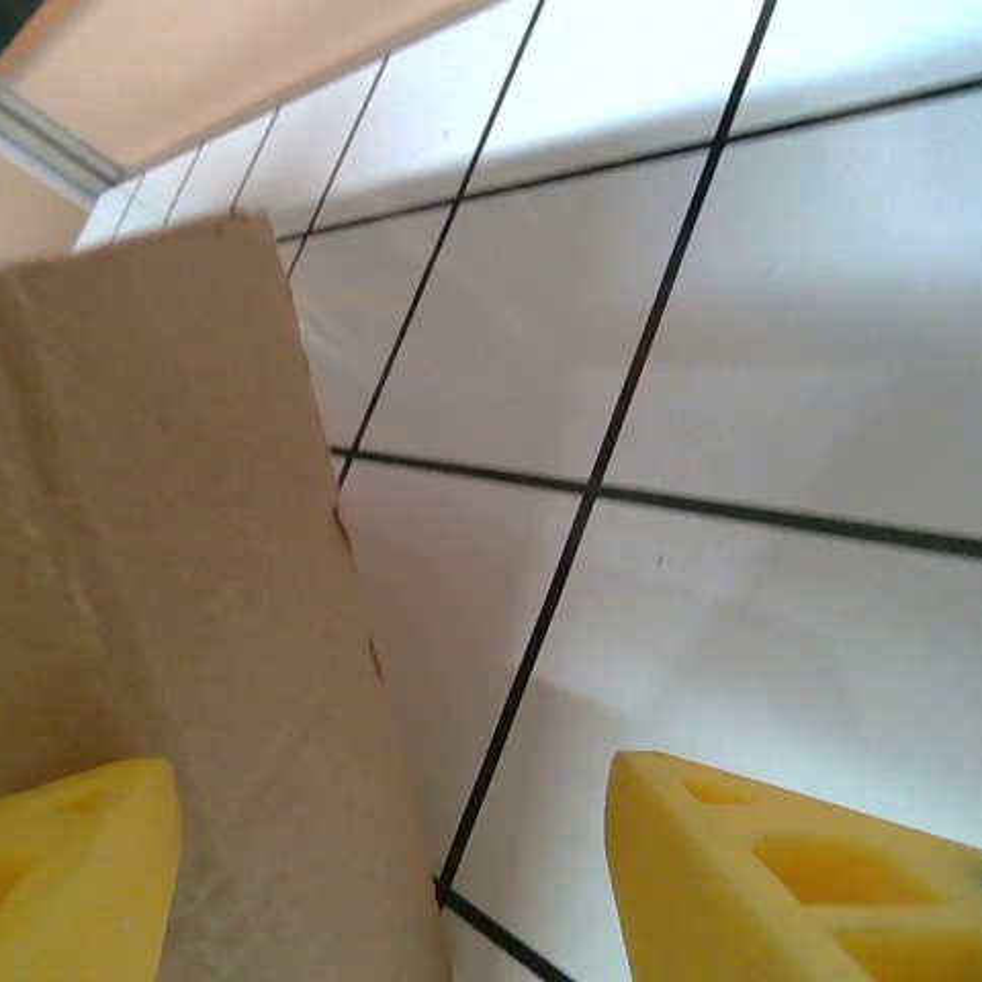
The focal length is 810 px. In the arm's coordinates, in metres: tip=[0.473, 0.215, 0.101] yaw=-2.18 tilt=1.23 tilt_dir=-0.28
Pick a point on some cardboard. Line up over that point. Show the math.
Cardboard: at (35, 543)
Spot straight below the gripper: (716, 897)
Error right in the picture ≈ -0.008 m
Error up in the picture ≈ 0.018 m
Picture right, in the arm's axes = (cos(yaw), sin(yaw)) = (cos(-2.18), sin(-2.18)) = (-0.572, -0.820)
Picture up, in the arm's axes = (-sin(yaw), cos(yaw)) = (0.820, -0.572)
Move = error right × picture right + error up × picture up = -0.008 × (-0.572, -0.820) + 0.018 × (0.820, -0.572) = (0.019, -0.004) m
Target = tip + move = (0.473, 0.215) + (0.019, -0.004) = (0.492, 0.211) m
Length of the move = √(0.019² + (-0.004)²) = 0.019 m
Lined up already (within 0.02 m)? 0.019 < 0.02, so yes
